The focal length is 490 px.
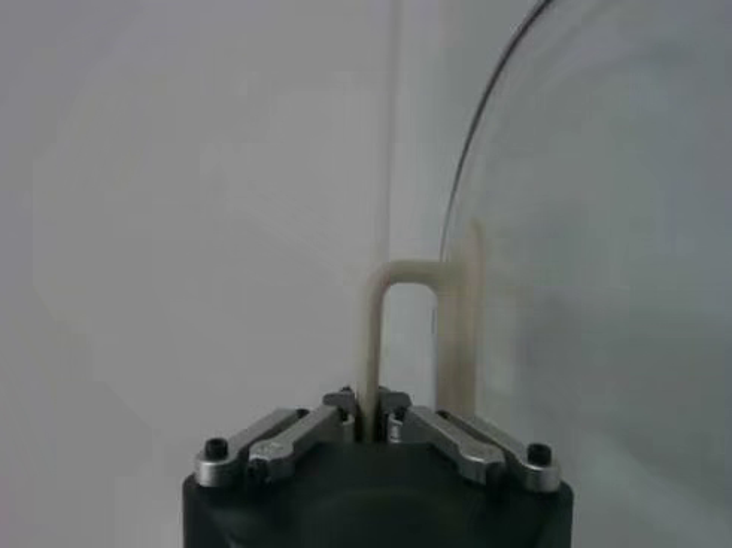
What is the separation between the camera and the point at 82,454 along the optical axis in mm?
502

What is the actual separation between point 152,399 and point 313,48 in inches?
16.20

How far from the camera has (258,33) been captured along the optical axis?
0.511 meters

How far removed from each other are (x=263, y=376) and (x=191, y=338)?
86 mm

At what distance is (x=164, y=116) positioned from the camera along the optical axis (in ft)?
1.643

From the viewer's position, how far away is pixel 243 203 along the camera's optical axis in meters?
0.516

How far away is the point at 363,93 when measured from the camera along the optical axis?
53.0cm

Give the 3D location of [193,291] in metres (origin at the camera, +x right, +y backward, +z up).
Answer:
(-0.184, -0.512, -0.018)

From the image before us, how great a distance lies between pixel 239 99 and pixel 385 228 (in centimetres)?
20.7

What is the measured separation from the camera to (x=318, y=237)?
529 mm

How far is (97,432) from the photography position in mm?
503

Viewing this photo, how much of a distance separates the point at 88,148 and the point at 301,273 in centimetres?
25.5

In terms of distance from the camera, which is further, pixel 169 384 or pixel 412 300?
pixel 169 384

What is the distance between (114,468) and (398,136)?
46.4 cm

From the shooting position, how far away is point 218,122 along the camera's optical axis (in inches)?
20.04

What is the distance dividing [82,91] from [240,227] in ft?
0.691

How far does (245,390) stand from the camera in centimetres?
52.4

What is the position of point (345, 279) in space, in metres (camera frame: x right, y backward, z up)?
(-0.023, -0.536, -0.006)

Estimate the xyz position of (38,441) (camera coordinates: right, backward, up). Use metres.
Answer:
(-0.345, -0.495, -0.176)

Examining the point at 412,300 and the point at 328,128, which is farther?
the point at 328,128
